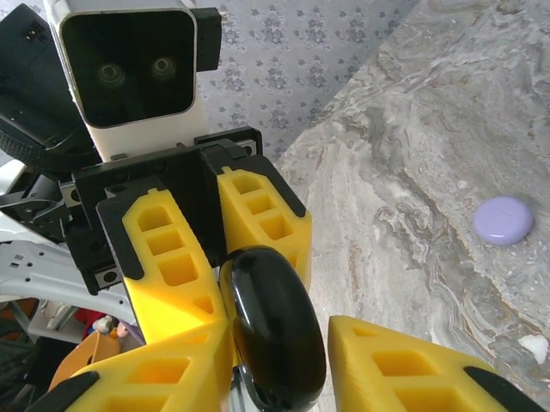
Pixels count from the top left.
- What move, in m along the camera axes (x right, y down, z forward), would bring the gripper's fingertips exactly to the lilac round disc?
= (0.215, -0.022, 0.224)
